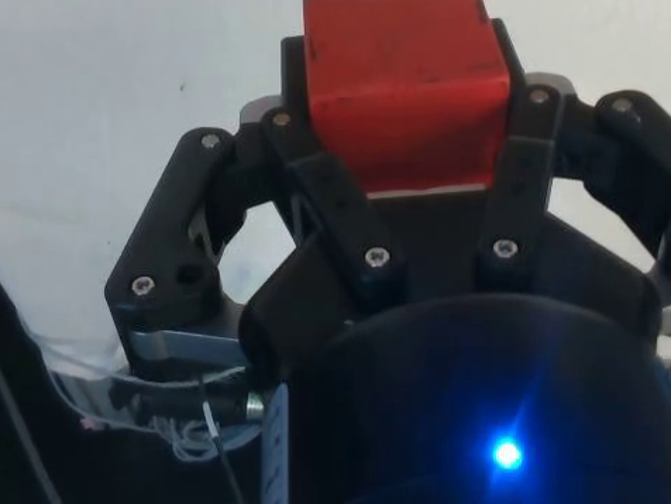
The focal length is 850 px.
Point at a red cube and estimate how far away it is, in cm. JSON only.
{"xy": [403, 81], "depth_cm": 17.8}
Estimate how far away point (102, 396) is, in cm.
100.6
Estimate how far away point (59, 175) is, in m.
0.717
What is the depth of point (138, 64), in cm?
62.6
